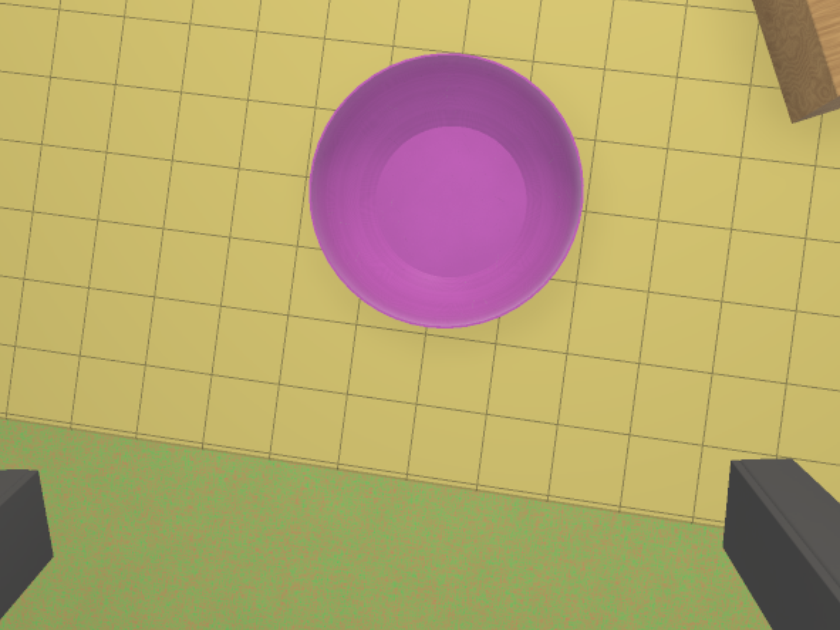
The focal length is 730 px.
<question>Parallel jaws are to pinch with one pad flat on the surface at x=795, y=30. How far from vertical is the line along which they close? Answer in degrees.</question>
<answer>90</answer>
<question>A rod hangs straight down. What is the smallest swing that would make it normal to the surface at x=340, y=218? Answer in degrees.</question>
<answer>56</answer>
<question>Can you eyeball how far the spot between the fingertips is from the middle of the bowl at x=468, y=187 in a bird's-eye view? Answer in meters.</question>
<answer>0.090</answer>
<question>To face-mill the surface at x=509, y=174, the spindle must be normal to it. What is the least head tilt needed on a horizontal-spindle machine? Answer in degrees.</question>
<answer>90</answer>
